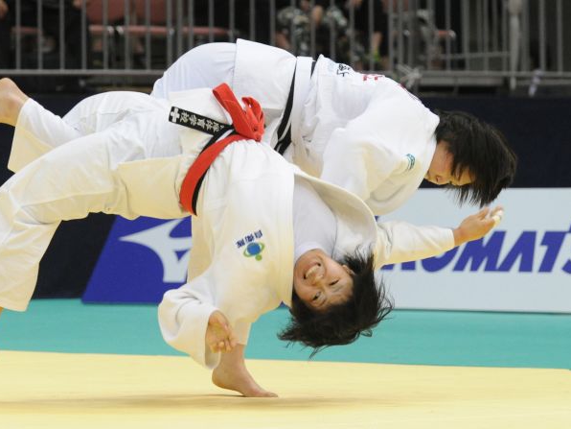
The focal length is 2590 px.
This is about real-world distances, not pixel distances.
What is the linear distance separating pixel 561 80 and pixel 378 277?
5.89 metres

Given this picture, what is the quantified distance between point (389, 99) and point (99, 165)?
4.24 feet

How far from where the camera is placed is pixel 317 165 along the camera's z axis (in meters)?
8.21

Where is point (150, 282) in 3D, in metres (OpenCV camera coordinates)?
(-0.75, 0.38, 14.42)

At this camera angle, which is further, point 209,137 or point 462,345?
point 462,345

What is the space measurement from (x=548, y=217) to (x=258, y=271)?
23.7 feet

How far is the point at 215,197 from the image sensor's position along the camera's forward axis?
6604mm

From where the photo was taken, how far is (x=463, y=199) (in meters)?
7.87

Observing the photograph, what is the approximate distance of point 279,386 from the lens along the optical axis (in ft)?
26.4

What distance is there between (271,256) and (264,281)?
102 millimetres

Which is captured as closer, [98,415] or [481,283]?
[98,415]

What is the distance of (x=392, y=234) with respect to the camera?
698 centimetres

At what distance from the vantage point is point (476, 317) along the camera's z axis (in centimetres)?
1283

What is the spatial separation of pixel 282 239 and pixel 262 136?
153 centimetres

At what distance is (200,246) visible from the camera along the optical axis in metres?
7.67

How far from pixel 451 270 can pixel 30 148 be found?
6.29 m

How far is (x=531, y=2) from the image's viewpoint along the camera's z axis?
1897 cm

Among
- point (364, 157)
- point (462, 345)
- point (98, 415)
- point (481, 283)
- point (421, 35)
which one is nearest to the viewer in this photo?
point (98, 415)

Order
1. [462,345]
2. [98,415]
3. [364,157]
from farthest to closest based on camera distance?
[462,345] > [364,157] > [98,415]

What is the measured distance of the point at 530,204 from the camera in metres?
13.5

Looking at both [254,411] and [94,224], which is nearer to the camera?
[254,411]

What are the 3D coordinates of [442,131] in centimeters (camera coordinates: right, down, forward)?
(47, -25, 782)

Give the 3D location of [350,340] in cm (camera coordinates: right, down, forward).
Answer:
(16, 31, 642)
